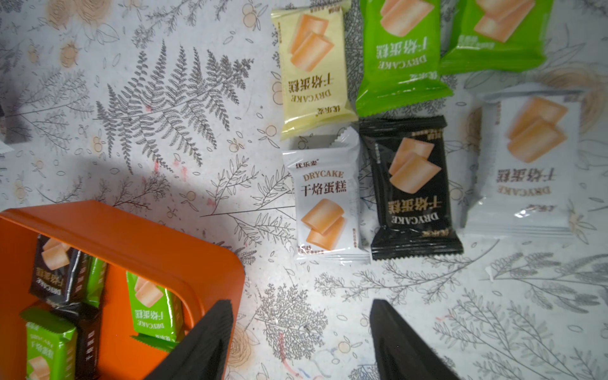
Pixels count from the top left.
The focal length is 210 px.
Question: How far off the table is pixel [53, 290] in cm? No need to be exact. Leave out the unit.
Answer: 3

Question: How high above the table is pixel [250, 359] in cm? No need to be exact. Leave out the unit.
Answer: 0

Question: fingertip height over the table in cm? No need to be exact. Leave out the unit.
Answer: 7

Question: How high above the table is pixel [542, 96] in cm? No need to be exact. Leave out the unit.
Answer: 2

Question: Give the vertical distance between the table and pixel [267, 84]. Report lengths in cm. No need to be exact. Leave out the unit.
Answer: 0

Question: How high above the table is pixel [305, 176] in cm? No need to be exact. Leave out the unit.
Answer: 2

